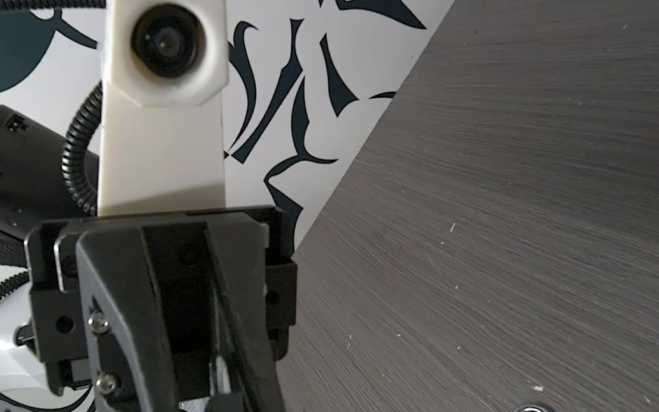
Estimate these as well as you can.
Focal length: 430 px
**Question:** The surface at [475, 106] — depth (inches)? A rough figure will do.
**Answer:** Approximately 22 inches.

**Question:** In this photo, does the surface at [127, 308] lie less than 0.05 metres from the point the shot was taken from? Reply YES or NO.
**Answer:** NO.

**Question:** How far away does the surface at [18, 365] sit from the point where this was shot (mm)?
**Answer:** I'd say 235 millimetres.

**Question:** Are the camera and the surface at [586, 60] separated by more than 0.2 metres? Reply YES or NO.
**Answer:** YES.

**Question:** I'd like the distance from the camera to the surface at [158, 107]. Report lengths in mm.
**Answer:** I'd estimate 132 millimetres.

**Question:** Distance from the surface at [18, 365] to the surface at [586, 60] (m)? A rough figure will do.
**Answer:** roughly 0.55 metres

